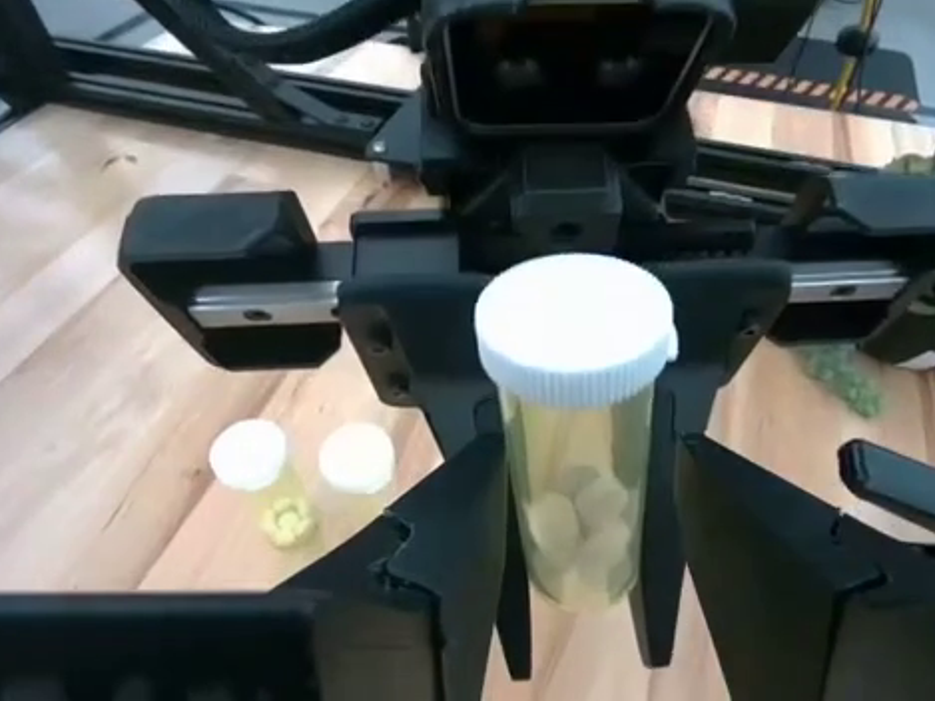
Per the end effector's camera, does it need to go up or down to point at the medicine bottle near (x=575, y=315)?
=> Up
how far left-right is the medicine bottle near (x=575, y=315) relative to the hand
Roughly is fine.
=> 6 millimeters to the left
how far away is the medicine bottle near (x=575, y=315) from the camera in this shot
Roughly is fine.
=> ~86 millimeters
